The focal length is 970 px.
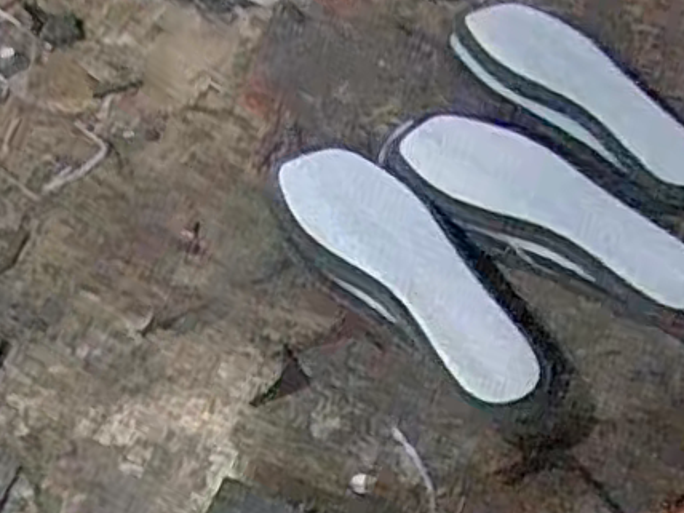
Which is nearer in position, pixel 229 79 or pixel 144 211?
pixel 144 211

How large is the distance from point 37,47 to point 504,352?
0.459 metres

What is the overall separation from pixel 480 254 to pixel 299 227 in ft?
0.405

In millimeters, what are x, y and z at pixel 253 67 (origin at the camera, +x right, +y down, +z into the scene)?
(-71, -151, 788)

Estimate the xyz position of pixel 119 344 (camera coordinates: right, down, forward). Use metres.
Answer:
(-0.142, 0.056, 0.633)

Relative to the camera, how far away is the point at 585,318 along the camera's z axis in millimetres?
629

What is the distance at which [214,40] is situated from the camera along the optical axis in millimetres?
811

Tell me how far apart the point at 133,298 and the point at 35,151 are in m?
0.157

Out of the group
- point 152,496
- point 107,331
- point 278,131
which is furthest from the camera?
point 278,131

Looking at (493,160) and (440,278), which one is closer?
(440,278)

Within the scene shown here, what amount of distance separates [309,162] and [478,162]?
12.2 centimetres

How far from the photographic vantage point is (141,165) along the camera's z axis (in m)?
0.728

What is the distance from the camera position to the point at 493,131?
2.326 ft

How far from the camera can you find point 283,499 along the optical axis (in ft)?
1.841

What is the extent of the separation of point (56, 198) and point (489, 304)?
0.320 meters

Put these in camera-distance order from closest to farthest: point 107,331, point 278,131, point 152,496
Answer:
point 152,496 → point 107,331 → point 278,131

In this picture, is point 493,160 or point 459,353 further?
point 493,160

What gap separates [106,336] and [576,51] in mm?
406

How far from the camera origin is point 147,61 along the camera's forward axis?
31.12 inches

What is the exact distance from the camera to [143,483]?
0.578 metres

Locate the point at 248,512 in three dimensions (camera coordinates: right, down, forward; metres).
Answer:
(-0.053, 0.145, 0.552)

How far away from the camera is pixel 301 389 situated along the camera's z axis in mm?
610

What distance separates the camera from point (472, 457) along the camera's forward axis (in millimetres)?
585
